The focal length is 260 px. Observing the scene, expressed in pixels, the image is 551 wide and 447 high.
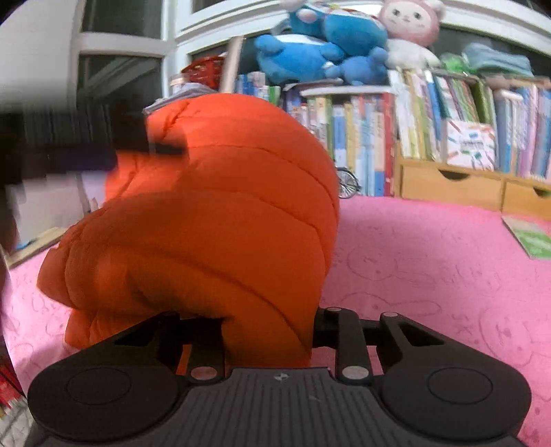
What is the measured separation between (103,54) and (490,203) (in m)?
1.08

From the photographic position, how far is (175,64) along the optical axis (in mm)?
746

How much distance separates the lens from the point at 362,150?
0.52 meters

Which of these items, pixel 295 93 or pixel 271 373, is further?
pixel 295 93

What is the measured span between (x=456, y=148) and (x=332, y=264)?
1.214 ft

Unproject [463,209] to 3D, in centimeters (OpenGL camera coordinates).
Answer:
(36.0, 5.7, -41.9)

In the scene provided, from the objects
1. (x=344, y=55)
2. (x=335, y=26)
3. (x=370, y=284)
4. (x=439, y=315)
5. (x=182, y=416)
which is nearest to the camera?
(x=182, y=416)

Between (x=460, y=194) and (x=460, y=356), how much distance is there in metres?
0.50

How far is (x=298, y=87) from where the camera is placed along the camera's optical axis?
49.9 cm

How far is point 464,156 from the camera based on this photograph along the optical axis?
15.70 inches

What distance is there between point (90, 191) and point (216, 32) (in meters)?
0.65

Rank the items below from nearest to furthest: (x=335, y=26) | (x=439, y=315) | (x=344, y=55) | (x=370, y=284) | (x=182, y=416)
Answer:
1. (x=182, y=416)
2. (x=439, y=315)
3. (x=370, y=284)
4. (x=335, y=26)
5. (x=344, y=55)

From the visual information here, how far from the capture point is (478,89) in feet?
1.23

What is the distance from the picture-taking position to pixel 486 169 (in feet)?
1.27

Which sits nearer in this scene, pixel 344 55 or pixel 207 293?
pixel 207 293

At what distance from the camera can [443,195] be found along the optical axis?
44.2 cm

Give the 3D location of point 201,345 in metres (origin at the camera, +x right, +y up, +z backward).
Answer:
(-0.023, -0.032, -0.069)

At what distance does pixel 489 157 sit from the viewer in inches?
14.80

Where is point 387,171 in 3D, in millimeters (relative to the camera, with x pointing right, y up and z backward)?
(217, 136, -489)

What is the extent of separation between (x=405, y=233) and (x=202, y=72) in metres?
0.58

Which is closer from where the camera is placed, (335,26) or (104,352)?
(104,352)

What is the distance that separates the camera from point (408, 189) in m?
0.47

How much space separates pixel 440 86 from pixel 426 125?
103 millimetres
